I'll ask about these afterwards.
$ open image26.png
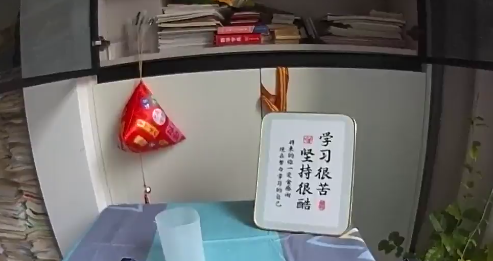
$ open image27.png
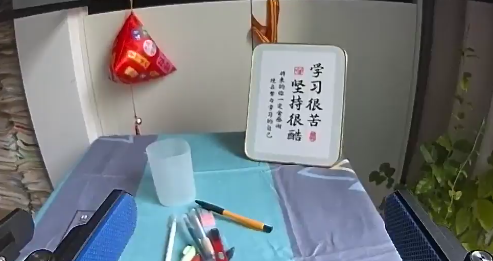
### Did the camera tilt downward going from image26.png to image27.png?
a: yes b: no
a

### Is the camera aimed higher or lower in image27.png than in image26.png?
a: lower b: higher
a

